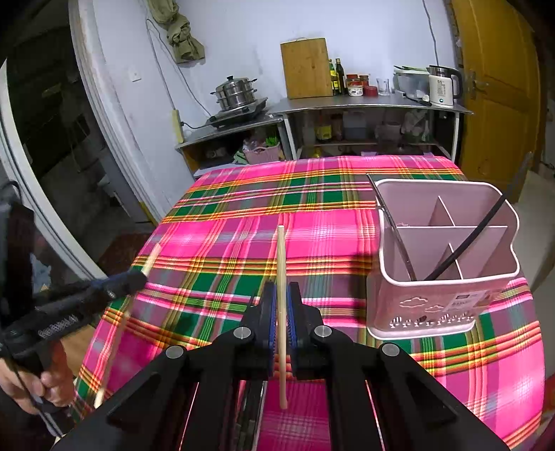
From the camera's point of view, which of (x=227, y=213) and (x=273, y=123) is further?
(x=273, y=123)

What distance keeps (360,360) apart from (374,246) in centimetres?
26.6

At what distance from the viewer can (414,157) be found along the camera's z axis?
1.582 feet

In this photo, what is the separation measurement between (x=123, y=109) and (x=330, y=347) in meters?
1.374

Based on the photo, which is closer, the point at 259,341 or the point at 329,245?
the point at 259,341

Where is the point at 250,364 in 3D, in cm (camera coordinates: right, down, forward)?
(-1.0, 4.9, 6.5)

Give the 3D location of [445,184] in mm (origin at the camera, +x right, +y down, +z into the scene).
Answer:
(166, -43, 166)

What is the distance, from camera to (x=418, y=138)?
1.199m

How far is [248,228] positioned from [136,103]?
1182mm

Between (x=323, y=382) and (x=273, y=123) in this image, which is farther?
(x=273, y=123)

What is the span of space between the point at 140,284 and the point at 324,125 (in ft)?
4.842

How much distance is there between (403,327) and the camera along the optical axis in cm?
18.3

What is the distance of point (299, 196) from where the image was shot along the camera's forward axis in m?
0.437

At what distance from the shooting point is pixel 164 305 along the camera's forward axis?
0.309m

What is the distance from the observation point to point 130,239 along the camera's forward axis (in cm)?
183.6

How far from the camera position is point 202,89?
141.9 cm

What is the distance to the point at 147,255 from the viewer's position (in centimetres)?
41.9
